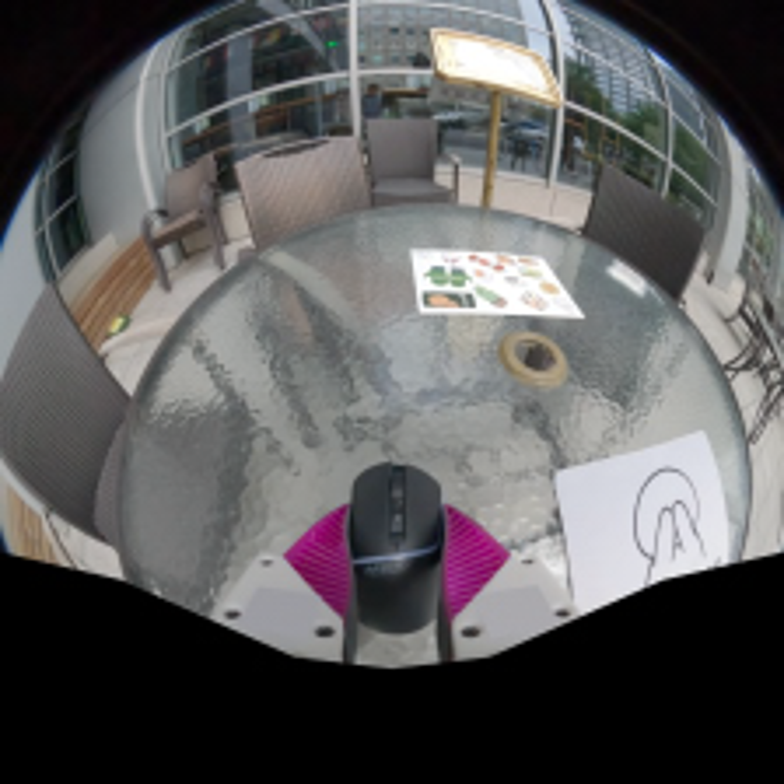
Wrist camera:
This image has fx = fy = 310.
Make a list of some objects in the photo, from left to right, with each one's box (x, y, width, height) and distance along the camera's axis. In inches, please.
gray wicker chair: [140, 154, 88, 136], 68.5 in
gray wicker chair: [234, 136, 137, 116], 35.5 in
gray wicker chair: [368, 119, 94, 87], 67.4 in
paper with food pictures: [410, 248, 174, 70], 14.5 in
beige ring: [497, 332, 70, 56], 11.6 in

